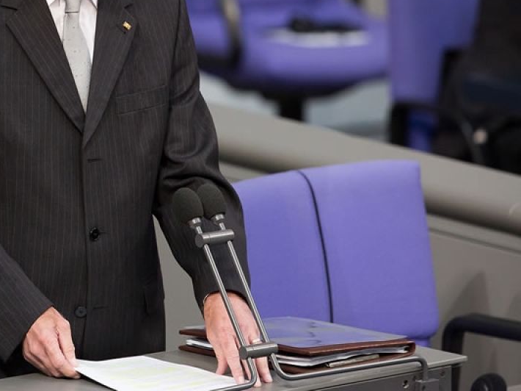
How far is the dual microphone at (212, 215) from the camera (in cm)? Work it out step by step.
Edges: (202, 182), (250, 387)
True span across the line of sight ≈ 30.0 cm
Span in the image = √((250 − 202)² + (387 − 182)²) = 211 px
Focal length ≈ 5320 px
Depth = focal length × true span ÷ span in the image = 5320 × 30.0 ÷ 211 = 756.4 cm
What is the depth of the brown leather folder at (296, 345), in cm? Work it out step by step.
Edges: (186, 342), (414, 342)
True span across the line of sight ≈ 32.7 cm
Span in the image = 414 − 186 = 228 px
Depth = focal length × true span ÷ span in the image = 5320 × 32.7 ÷ 228 = 763.0 cm
